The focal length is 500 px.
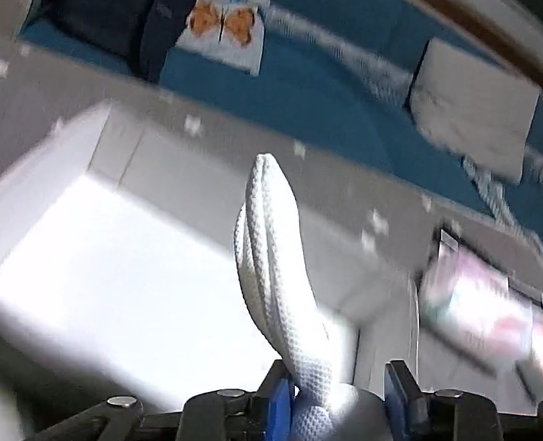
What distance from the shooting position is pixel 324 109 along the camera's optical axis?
1.559 m

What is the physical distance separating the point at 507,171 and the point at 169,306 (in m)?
1.939

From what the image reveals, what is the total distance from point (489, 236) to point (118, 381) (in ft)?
2.076

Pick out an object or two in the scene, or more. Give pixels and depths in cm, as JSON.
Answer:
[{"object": "white cushion", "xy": [471, 110], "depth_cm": 188.8}, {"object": "white open box", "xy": [69, 264], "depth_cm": 32.6}, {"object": "blue mat", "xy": [337, 96], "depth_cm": 167.0}, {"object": "white waffle-textured cloth", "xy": [273, 264], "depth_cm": 13.3}]

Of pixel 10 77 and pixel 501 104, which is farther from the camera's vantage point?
pixel 501 104

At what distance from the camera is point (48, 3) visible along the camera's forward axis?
105.3 cm

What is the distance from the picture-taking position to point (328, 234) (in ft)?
1.241

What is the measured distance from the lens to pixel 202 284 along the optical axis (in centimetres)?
37.3

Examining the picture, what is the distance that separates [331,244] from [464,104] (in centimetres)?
173.9

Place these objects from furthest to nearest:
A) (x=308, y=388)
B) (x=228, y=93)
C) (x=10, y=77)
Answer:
(x=228, y=93), (x=10, y=77), (x=308, y=388)

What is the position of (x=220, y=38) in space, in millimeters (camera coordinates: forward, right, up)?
(1413, -160, 539)

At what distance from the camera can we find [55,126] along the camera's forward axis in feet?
1.384

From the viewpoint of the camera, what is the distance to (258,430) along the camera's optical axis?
4.00 inches

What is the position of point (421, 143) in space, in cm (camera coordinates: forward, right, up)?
(177.9, 54.9, 29.2)

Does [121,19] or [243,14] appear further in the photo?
[243,14]

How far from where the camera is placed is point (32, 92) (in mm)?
437

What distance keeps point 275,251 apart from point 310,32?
180.3 cm

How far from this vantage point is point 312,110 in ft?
4.944
